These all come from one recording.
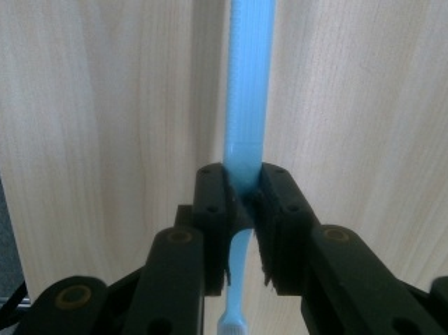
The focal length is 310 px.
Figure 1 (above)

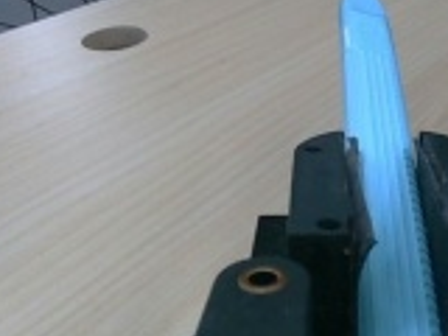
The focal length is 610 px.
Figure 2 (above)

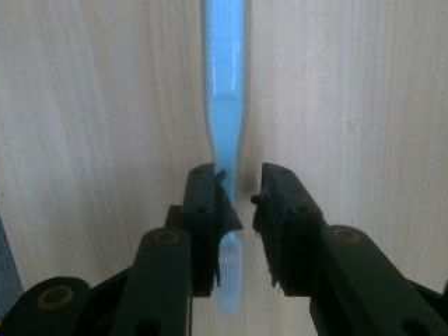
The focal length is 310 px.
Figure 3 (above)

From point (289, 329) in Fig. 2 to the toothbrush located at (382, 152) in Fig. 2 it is 1.7 inches.
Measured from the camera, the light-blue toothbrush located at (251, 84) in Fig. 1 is 3.0 inches away.
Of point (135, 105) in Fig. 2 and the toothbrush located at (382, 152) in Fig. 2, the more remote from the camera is point (135, 105) in Fig. 2.
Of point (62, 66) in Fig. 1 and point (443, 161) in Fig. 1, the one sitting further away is point (443, 161) in Fig. 1.
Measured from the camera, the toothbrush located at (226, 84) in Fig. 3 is 4.3 inches away.
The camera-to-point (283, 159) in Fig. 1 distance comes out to 6.0 inches.
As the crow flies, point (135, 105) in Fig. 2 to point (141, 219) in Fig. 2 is 4.6 inches.
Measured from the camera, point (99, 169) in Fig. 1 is 6.0 inches away.
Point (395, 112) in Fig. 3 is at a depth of 4.6 inches.
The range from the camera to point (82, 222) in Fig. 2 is 11.9 inches.
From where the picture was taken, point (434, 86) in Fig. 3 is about 4.5 inches away.
